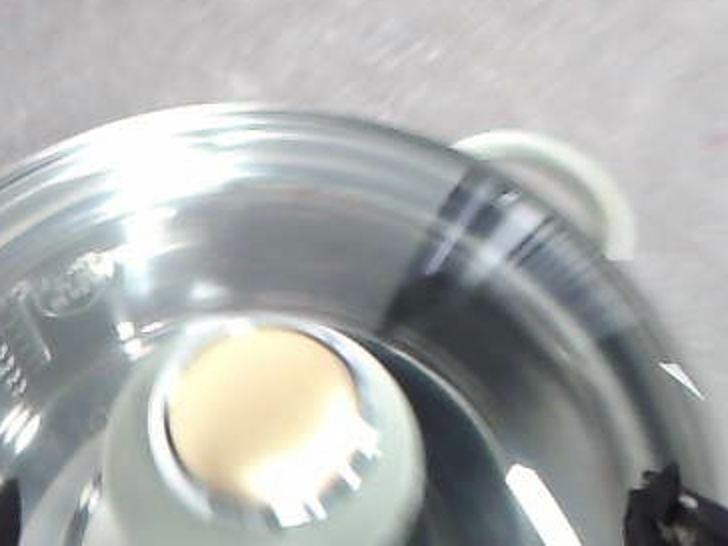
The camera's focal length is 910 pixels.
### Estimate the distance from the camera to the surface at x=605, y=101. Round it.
roughly 49 centimeters

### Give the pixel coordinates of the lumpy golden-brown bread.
lumpy golden-brown bread not visible

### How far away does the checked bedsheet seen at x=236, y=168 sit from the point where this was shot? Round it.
not in frame

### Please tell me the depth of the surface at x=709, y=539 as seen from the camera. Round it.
roughly 11 centimeters

